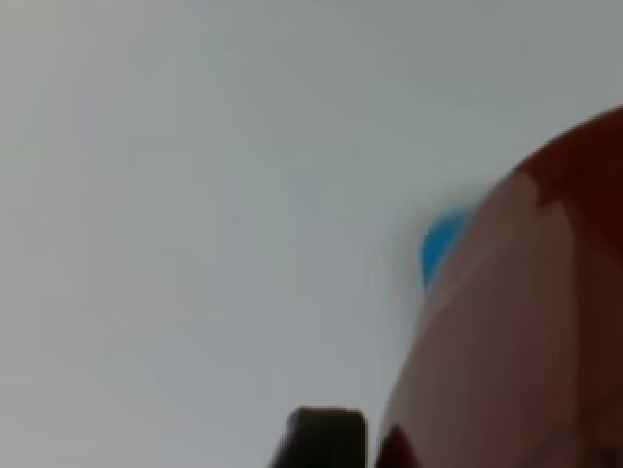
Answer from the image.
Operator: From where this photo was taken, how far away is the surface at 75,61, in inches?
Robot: 14 in
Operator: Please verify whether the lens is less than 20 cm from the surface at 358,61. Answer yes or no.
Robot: no
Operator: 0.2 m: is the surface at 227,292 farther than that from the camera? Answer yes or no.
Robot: yes
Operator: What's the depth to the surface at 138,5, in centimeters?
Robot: 37 cm
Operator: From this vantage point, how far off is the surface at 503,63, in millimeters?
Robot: 358 mm
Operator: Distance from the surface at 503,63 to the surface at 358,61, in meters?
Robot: 0.04 m
